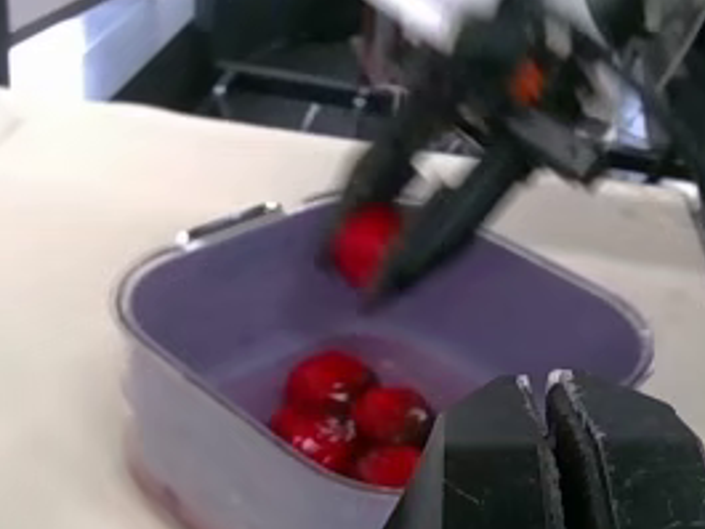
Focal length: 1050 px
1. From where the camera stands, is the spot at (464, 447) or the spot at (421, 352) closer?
The spot at (464, 447).
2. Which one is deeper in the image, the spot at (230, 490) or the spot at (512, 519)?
The spot at (230, 490).
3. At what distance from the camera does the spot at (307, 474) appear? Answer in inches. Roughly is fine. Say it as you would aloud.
Eleven inches.
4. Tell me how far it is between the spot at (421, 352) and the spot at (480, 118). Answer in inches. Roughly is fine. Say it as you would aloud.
Four inches.
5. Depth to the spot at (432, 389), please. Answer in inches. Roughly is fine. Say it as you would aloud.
Sixteen inches.
